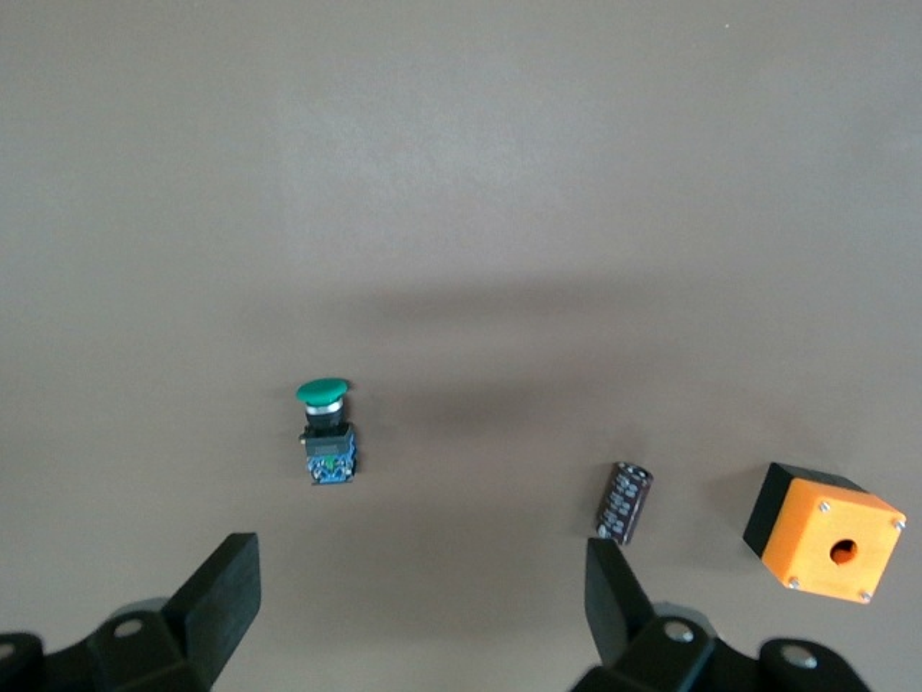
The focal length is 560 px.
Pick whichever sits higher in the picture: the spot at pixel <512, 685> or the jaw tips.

the jaw tips

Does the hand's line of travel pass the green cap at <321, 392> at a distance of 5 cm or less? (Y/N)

N

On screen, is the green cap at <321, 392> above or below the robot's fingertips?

above

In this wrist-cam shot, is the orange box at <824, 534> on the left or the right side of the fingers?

right

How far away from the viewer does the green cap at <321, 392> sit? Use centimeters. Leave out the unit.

42

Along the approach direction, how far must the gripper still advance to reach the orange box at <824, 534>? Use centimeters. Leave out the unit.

24

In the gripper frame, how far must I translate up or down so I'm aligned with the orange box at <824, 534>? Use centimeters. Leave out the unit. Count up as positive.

-11

